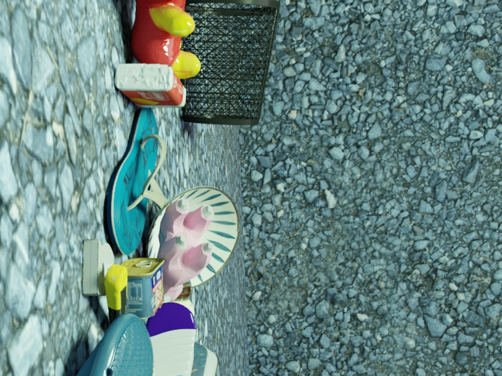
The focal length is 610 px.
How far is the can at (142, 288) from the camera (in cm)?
79.2
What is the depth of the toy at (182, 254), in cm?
88.1
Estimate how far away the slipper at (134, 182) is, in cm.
85.5
